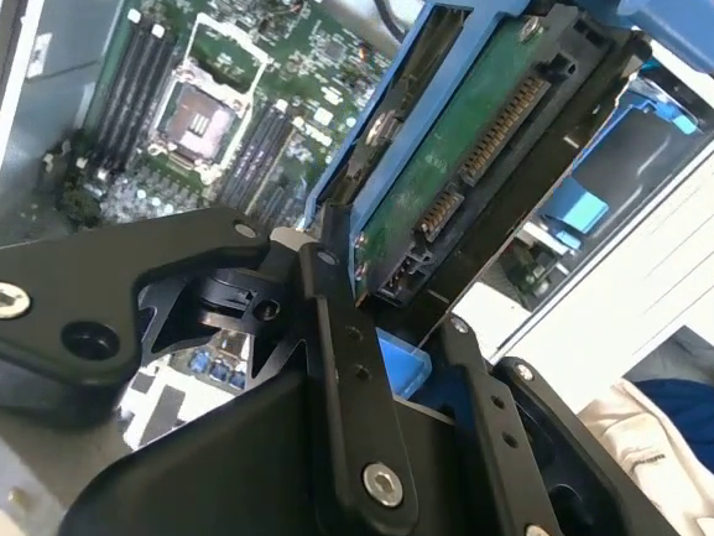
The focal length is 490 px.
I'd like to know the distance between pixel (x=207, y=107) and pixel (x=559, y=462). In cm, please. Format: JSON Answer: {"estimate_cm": 44.0}
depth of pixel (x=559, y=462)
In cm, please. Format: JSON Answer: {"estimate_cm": 10.1}
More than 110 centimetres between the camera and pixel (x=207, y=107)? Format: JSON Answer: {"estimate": false}
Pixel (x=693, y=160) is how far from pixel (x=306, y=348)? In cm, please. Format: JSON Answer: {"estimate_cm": 34.8}
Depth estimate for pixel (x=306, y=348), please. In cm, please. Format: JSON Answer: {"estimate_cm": 9.3}
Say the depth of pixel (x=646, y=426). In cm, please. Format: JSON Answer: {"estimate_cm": 88.4}
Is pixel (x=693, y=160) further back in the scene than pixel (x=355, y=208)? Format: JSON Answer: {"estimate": true}
